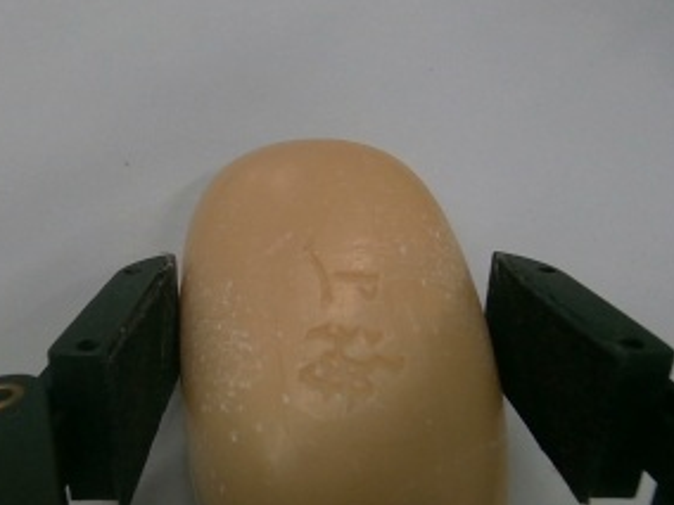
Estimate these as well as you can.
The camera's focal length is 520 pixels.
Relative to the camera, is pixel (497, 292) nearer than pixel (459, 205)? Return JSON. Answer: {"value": true}
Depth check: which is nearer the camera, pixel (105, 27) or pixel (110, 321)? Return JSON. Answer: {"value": "pixel (110, 321)"}
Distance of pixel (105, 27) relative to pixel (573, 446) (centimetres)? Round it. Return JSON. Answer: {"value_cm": 16}
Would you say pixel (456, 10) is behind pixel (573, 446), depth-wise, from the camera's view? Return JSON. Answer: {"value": true}
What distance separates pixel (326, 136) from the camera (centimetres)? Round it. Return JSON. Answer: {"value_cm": 14}
